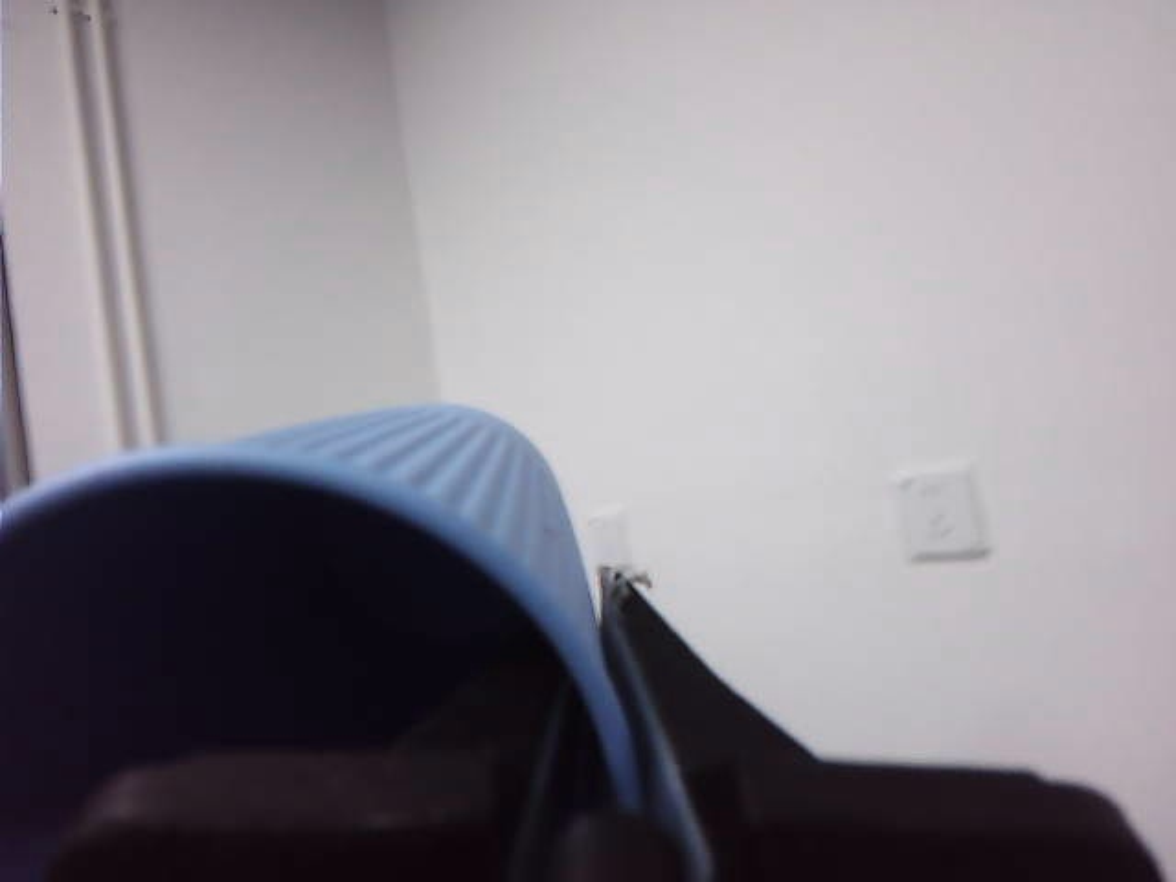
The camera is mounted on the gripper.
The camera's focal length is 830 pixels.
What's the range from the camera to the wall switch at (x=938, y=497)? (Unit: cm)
88.7cm

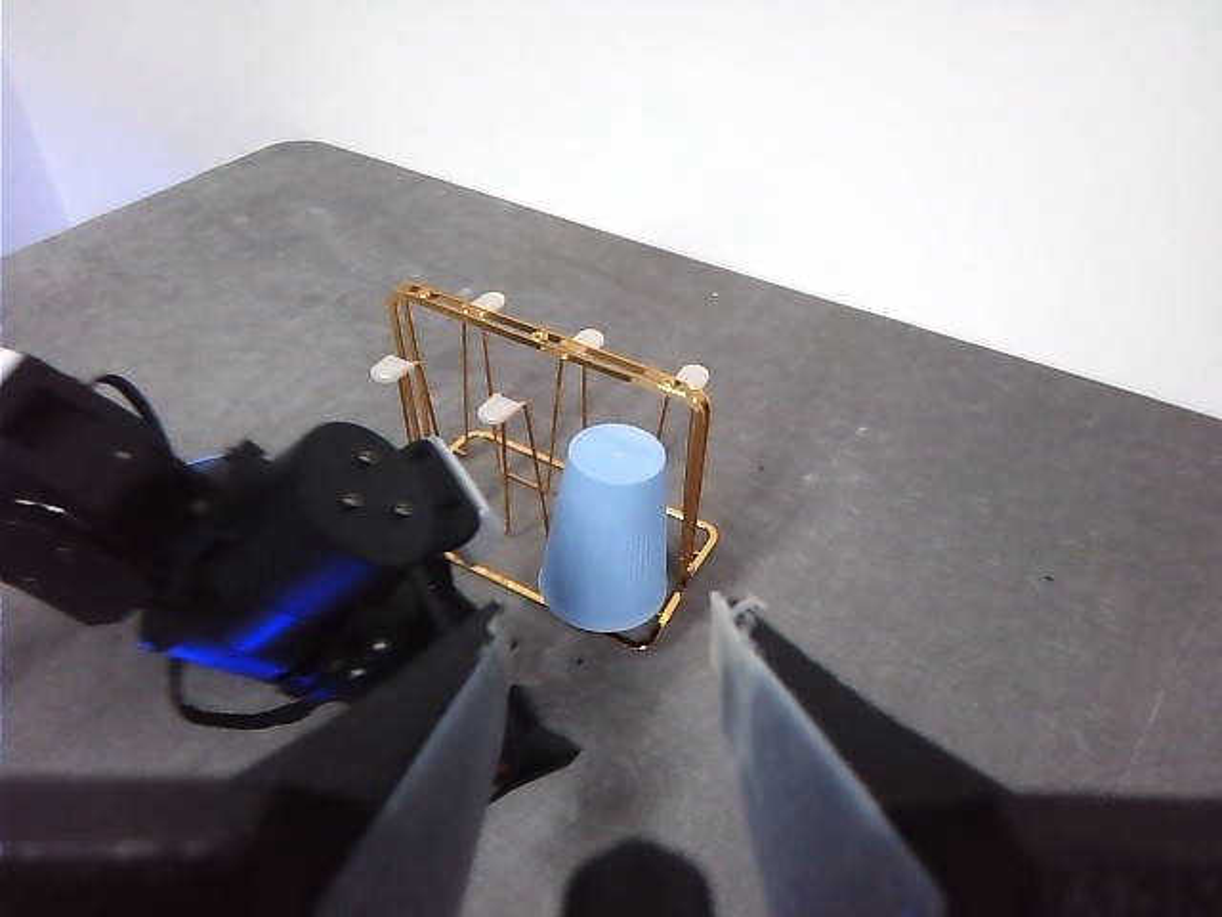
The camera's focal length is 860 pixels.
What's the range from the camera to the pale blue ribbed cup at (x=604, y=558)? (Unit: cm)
48.9cm

